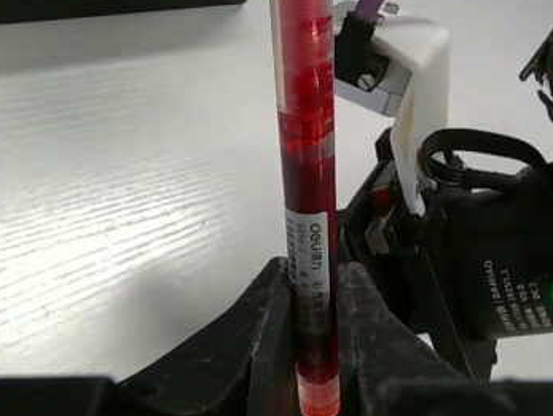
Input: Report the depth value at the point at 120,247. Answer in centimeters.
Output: 30.4 centimeters from the camera.
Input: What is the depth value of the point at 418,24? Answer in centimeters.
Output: Estimated at 20.1 centimeters.
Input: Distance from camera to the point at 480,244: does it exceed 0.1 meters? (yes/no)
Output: Yes.
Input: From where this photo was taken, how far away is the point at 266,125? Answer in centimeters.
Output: Somewhere near 37.9 centimeters.
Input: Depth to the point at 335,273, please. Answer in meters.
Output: It's about 0.123 meters away.
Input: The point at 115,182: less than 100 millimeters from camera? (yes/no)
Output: No.
